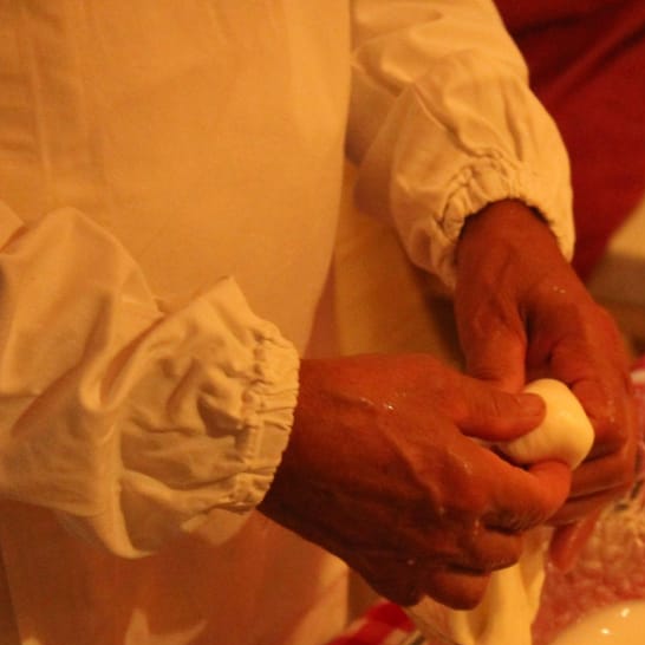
[INFO] the ball of mozzarella depth (from camera): 1.191 metres
[INFO] point (58, 249) depth (from camera): 1.106 metres
[INFO] point (370, 379) depth (from camera): 1.130 metres
